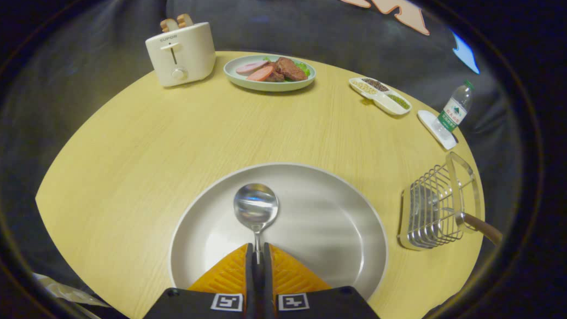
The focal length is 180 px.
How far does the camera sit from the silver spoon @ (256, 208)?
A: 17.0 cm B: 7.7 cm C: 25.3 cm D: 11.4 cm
A
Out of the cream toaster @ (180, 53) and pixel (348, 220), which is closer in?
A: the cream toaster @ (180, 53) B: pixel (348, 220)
B
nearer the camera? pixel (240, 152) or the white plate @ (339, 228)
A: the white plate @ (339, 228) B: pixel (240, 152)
A
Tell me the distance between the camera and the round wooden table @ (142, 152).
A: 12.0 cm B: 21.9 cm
B
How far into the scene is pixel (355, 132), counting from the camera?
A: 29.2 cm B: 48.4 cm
A
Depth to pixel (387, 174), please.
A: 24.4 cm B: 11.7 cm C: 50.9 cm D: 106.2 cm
A
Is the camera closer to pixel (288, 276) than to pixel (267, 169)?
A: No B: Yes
B
